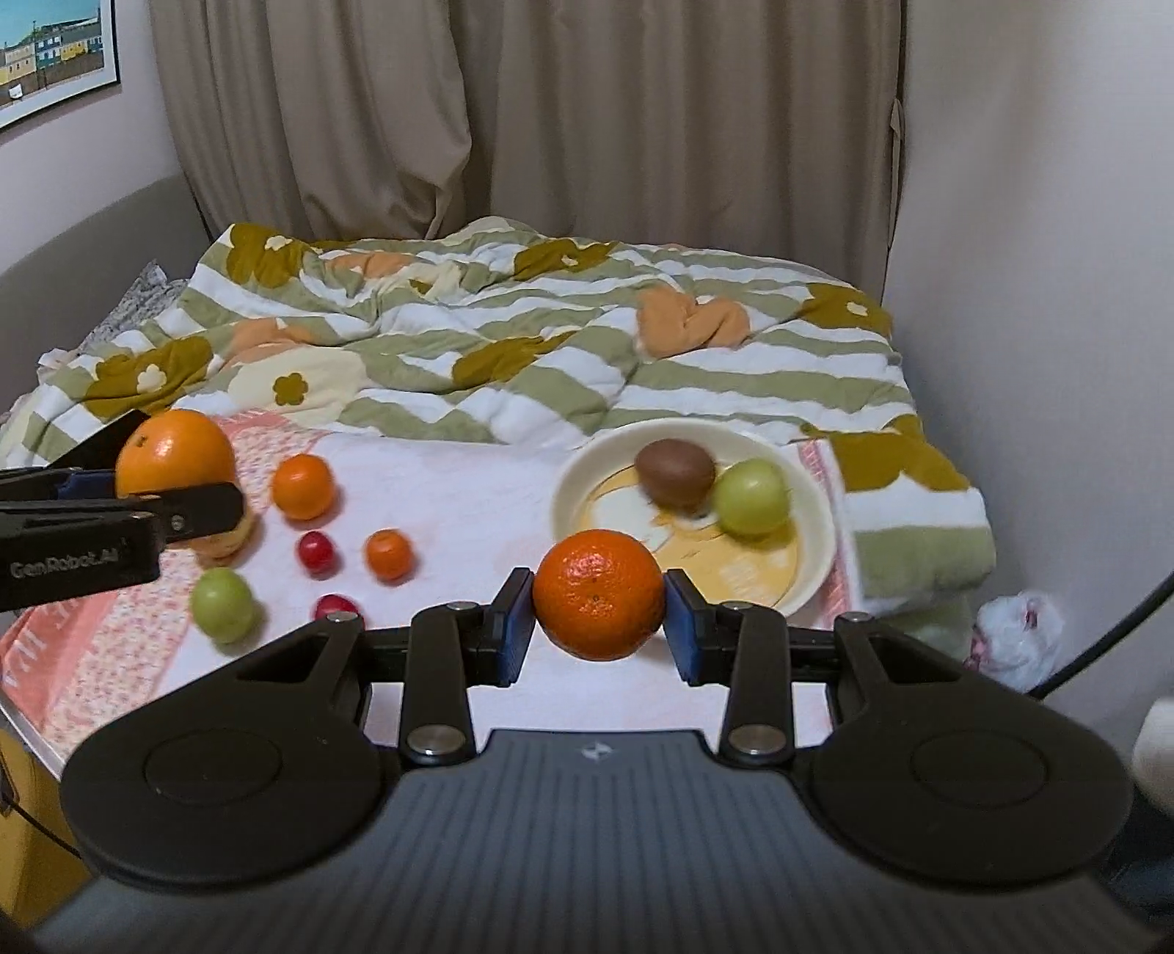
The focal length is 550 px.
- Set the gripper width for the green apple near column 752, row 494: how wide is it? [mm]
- Maybe 53 mm.
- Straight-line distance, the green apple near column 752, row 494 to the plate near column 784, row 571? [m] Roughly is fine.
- About 0.06 m.
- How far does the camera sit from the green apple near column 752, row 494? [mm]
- Somewhere near 354 mm.
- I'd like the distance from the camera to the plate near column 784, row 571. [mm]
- It's roughly 351 mm from the lens.
